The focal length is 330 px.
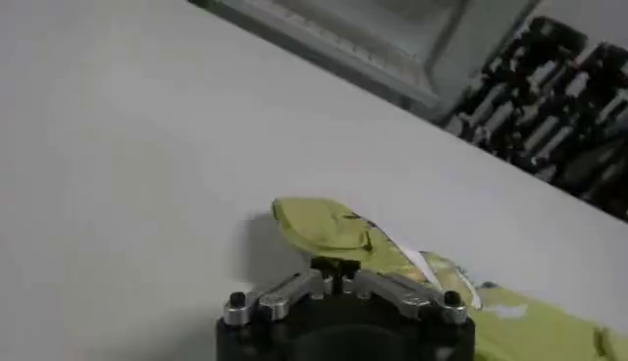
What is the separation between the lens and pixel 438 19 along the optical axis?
1.212 metres

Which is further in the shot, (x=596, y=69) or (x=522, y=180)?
(x=596, y=69)

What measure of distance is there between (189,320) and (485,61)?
94.3cm

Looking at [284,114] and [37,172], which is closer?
[37,172]

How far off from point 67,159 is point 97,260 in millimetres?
87

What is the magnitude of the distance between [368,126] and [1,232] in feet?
1.341

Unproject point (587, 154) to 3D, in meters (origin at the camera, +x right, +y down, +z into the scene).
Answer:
(1.121, -0.125, 1.321)

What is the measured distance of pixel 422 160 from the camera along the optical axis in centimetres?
47.2

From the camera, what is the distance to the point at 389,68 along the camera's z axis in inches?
41.53

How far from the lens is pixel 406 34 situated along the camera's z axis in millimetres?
1256

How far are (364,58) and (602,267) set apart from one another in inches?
30.92

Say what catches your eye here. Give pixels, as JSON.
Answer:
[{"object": "folded cloth", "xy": [334, 227]}]

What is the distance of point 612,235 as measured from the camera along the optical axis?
58.2cm

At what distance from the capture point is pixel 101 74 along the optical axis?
305 mm

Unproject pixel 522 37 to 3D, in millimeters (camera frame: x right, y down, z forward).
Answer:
(737, -522, 1139)

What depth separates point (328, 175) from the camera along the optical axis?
342 millimetres

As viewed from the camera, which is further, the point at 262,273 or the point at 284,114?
the point at 284,114

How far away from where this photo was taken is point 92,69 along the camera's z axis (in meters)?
0.306
